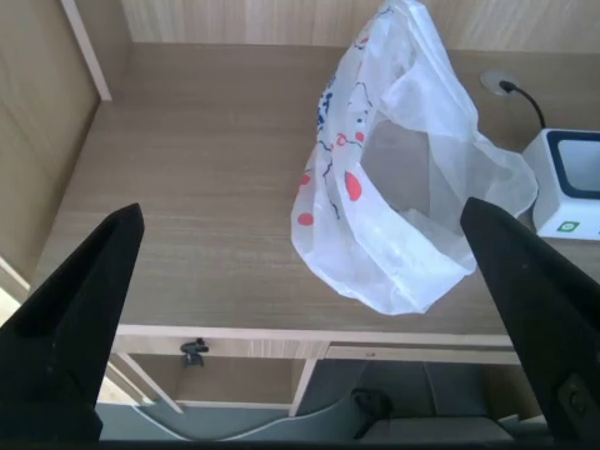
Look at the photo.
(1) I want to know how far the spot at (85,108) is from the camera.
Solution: ~52.1 centimetres
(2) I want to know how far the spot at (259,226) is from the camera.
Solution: ~45.6 centimetres
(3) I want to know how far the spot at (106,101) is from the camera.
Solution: ~55.0 centimetres
